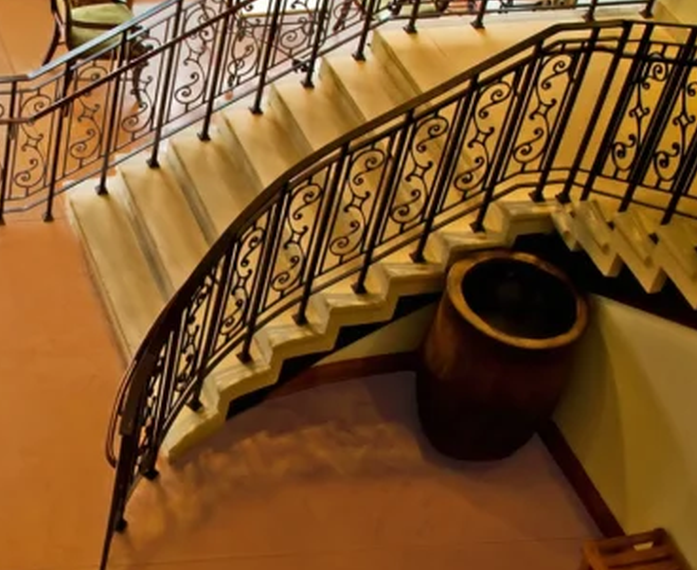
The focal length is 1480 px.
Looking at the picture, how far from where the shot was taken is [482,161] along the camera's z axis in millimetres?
6539

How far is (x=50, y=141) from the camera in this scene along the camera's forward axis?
790cm

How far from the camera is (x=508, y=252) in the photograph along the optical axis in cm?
645

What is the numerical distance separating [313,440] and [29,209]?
209cm

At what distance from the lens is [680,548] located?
6.30 meters

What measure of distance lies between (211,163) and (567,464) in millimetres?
2313

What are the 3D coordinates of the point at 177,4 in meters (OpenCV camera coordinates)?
(-0.94, -1.53, 8.04)

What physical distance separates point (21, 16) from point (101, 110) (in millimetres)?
1451

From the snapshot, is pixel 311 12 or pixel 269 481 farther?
pixel 311 12

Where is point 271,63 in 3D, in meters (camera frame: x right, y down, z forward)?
(-0.40, -1.16, 7.72)

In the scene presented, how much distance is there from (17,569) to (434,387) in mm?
1962

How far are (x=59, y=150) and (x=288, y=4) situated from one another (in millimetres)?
2169

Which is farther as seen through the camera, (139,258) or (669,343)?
(139,258)

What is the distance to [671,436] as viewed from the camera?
6.29 meters

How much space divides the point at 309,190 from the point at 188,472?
56.2 inches

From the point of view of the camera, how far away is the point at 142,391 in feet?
18.4

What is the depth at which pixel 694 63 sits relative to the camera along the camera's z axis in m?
5.59

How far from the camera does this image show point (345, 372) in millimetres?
7032

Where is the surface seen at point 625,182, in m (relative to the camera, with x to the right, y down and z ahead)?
(1.18, -0.44, 6.33)

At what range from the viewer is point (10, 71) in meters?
8.93

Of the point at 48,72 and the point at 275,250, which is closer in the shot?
the point at 275,250
